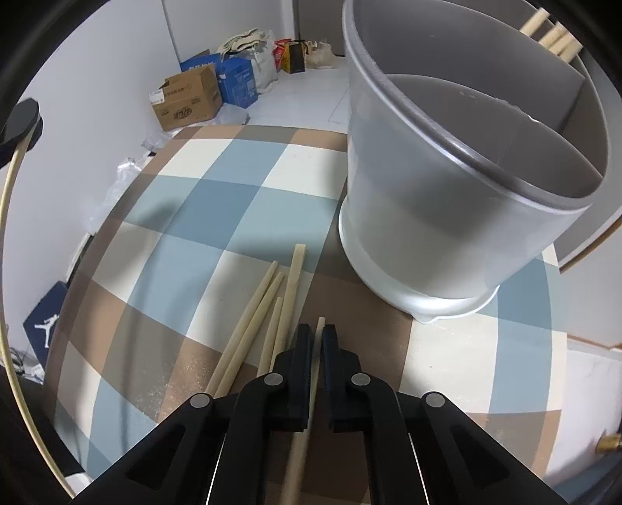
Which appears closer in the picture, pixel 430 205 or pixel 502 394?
pixel 430 205

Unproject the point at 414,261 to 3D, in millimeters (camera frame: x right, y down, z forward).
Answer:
(37, -3, 88)

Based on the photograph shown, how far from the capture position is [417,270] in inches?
3.57

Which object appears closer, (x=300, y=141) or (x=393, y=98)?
(x=393, y=98)

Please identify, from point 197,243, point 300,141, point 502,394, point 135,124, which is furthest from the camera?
point 135,124

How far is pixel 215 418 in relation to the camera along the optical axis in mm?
62

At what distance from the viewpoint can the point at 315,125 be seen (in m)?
0.921

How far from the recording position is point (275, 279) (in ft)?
0.462

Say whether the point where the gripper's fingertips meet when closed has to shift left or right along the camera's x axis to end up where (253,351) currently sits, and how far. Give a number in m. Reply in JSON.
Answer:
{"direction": "left", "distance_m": 0.036}

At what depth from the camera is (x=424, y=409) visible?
6.2 cm

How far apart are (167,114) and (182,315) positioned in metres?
1.032

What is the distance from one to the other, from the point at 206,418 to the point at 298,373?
0.127ft

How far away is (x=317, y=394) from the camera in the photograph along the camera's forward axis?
0.112m

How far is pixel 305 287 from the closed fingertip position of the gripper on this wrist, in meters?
0.029

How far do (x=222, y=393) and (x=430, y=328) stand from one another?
0.122m

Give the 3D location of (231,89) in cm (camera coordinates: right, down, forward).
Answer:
(-40.9, -85.4, 84.5)

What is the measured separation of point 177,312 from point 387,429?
0.445ft

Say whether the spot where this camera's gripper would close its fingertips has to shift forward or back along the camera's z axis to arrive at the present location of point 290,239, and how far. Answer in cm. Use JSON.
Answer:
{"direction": "forward", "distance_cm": 2.6}

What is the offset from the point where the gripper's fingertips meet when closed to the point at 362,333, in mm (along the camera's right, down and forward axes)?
(23, -2, -2)

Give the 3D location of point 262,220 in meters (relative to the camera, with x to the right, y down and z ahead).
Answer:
(-0.039, -0.034, 0.163)

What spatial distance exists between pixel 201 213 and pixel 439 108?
0.570ft

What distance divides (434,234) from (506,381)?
122 millimetres

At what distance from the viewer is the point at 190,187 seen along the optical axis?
183 mm

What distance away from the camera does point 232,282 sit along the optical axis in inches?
5.60

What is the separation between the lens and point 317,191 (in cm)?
17.5

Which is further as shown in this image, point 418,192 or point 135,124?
point 135,124

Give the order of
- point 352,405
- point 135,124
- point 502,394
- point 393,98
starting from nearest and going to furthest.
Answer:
point 393,98
point 352,405
point 502,394
point 135,124
